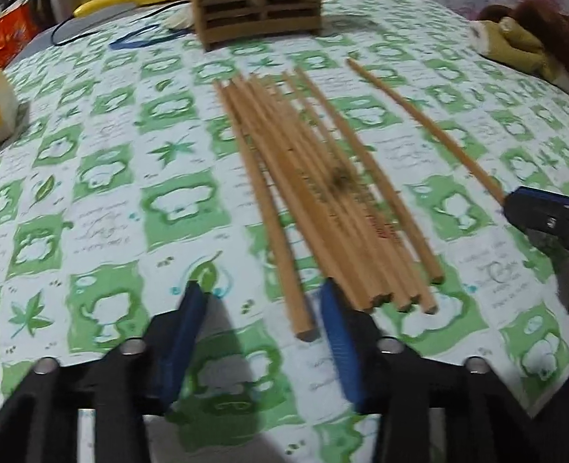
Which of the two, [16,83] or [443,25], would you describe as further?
[443,25]

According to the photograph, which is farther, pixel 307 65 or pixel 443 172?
pixel 307 65

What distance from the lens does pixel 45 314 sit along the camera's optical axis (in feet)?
0.369

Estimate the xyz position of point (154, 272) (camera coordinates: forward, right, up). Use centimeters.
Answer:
(13.2, -5.9, -2.0)

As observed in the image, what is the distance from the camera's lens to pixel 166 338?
8.2cm

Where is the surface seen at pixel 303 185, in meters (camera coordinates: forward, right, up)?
(0.161, 0.010, 0.024)

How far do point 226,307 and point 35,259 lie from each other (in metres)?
0.115

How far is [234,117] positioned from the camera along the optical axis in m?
0.197

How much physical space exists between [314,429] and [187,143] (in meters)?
0.173

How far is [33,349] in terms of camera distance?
101 mm

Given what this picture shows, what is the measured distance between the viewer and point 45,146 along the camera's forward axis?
0.188 meters

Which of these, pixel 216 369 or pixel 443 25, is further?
pixel 443 25

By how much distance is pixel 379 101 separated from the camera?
21.7cm

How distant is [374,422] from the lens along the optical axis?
0.313 ft

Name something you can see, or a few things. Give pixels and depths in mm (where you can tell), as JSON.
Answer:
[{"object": "single chopstick", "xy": [436, 132], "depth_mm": 196}, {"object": "blue cable", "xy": [134, 39]}]

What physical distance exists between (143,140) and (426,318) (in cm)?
19.8

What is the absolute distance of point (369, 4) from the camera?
415 millimetres

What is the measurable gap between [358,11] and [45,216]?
481 millimetres
